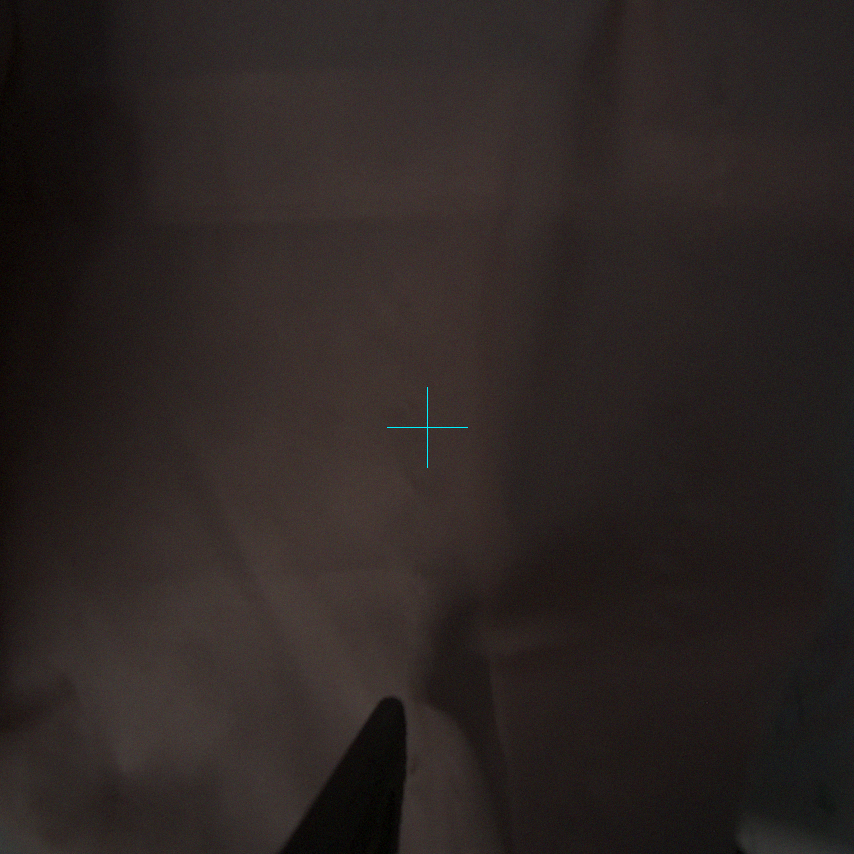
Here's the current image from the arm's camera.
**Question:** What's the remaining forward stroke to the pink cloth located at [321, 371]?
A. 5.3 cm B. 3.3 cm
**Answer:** B

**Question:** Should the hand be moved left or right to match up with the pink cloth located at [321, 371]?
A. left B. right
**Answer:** A

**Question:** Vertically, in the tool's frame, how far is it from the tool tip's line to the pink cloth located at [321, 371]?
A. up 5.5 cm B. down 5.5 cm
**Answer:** A

